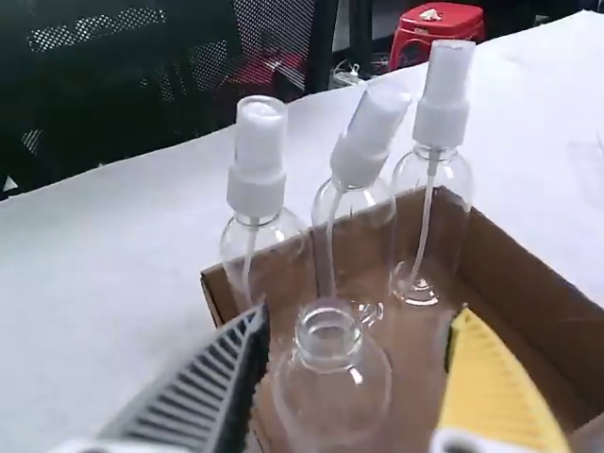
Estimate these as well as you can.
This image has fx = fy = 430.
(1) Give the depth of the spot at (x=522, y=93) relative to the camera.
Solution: 40.8cm
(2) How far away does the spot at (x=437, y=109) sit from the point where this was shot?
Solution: 18.2cm
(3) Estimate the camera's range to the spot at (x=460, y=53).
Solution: 17.0cm
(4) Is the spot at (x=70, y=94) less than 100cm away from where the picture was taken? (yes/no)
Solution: yes
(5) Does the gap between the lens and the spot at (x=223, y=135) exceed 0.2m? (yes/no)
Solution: yes
